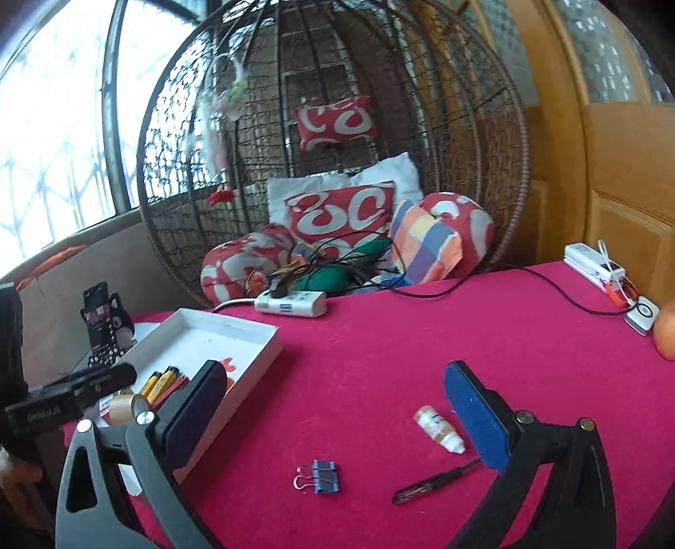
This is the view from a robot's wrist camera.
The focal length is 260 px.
**Question:** So which is further, the surface at (x=357, y=320) or the surface at (x=363, y=237)?
**Answer:** The surface at (x=363, y=237).

**Question:** So which is further, the surface at (x=471, y=457) or the surface at (x=389, y=173)?
**Answer:** The surface at (x=389, y=173).

**Question:** So which is further, the surface at (x=327, y=219) or the surface at (x=382, y=433)?
**Answer:** The surface at (x=327, y=219).

**Question:** How far is the surface at (x=430, y=284) from me, looking through this camera, in centimetres?
**Answer:** About 44.9 cm.

**Question:** Estimate the true distance between the surface at (x=389, y=173) and the surface at (x=471, y=457). Answer in centimetres.
**Answer:** About 89.1 cm.

